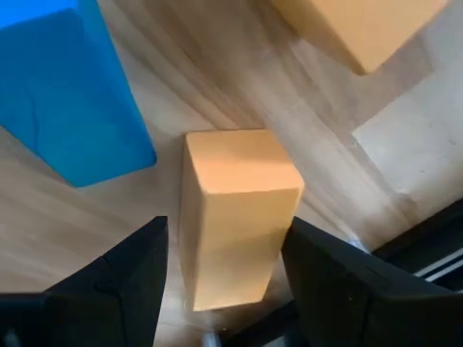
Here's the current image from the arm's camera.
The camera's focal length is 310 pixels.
Is the small blue block near 21,52 leftward or rightward of the gripper?
Answer:
Left
What side-to-side motion aligns the claw with the orange block near 242,184 (centimetres)?
Answer:
Right by 0.2 centimetres
How far should the fingers shift up or down, in the wrist frame, to be in line with the orange block near 242,184 (centimetres)?
Answer:
Up by 2.4 centimetres
